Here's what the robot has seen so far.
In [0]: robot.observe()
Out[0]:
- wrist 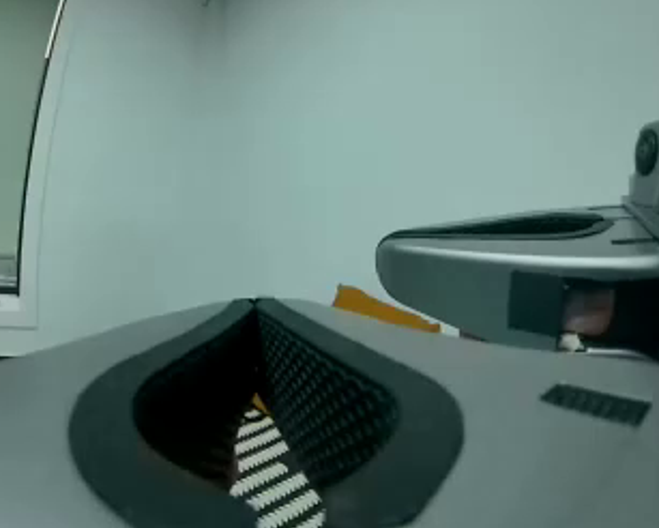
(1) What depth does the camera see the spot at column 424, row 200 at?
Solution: 1.15 m
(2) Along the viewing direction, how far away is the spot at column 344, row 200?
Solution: 1.35 m
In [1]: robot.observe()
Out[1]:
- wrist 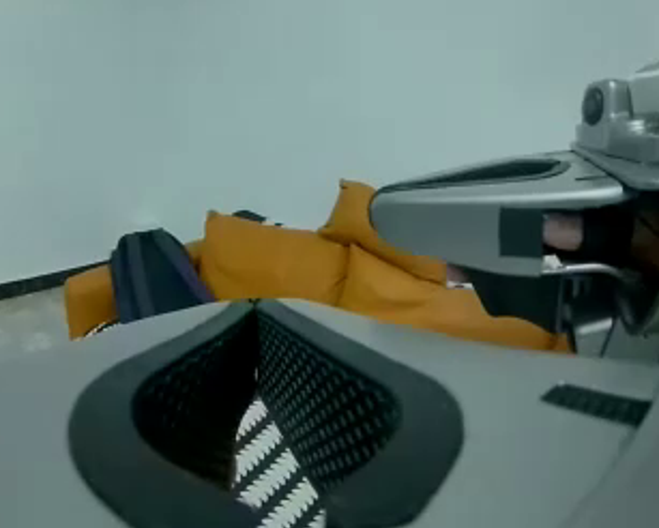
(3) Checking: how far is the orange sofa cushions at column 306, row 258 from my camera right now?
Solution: 0.96 m
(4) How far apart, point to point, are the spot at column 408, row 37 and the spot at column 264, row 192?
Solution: 0.74 m
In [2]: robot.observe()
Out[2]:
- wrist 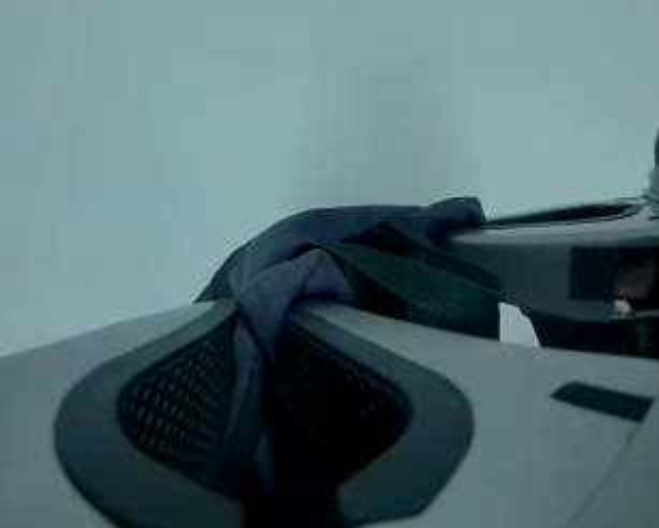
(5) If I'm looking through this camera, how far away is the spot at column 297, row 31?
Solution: 0.50 m
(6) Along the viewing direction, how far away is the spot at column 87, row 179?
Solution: 0.52 m
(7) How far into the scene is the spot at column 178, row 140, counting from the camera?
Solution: 0.53 m
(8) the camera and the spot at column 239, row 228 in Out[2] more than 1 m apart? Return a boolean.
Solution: false
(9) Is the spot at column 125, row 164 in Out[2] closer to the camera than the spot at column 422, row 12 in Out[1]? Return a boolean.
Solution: true
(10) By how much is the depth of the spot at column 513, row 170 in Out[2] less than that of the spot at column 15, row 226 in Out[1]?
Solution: 0.50 m
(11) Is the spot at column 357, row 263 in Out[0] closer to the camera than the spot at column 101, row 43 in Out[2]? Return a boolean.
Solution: false
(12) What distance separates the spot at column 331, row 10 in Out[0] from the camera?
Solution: 1.24 m
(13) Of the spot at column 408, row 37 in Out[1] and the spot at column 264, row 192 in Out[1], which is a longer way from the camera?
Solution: the spot at column 264, row 192 in Out[1]
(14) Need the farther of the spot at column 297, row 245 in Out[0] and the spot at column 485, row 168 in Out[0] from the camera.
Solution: the spot at column 297, row 245 in Out[0]
